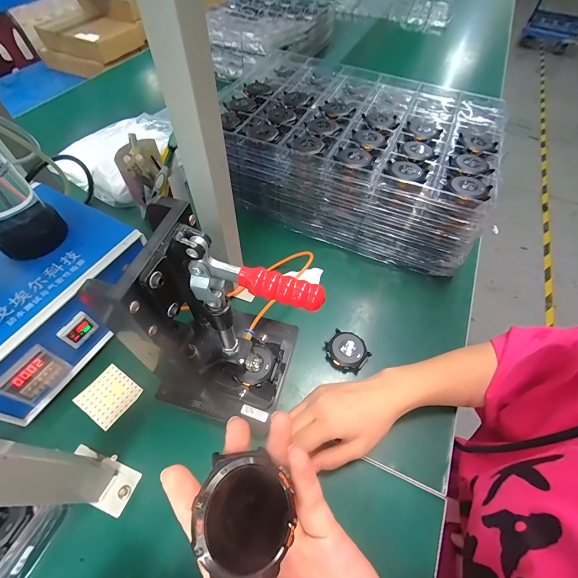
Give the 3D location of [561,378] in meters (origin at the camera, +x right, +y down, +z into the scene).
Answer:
(0.243, 0.080, 0.275)

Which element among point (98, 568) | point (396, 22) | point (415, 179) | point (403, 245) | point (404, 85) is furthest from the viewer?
point (396, 22)

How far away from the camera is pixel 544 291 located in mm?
1351

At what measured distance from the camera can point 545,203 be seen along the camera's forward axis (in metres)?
1.65

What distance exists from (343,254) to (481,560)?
1.270 feet

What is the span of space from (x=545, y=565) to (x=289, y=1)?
132.6 centimetres

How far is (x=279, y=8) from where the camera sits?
943 millimetres

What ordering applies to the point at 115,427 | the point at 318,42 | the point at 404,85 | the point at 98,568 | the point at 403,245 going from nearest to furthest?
the point at 98,568 → the point at 115,427 → the point at 403,245 → the point at 404,85 → the point at 318,42

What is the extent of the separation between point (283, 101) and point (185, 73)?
0.34 metres

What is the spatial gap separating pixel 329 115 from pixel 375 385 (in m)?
0.41

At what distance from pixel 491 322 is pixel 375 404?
1162mm

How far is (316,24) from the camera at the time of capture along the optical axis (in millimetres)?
883

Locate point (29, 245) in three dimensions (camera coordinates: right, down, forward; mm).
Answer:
(-279, -46, 333)

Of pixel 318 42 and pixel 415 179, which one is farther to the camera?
pixel 318 42

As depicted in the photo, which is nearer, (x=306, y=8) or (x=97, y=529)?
(x=97, y=529)

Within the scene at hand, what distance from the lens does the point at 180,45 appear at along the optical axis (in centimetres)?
20.3

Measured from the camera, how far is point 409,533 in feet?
0.97

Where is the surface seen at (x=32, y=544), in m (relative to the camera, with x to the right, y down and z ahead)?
(-0.227, 0.226, 0.273)

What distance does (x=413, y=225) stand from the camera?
0.43 m

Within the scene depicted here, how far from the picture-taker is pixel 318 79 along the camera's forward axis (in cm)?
56.4

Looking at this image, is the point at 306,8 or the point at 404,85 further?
the point at 306,8

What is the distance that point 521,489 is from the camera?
0.25 m

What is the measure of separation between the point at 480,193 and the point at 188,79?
350mm
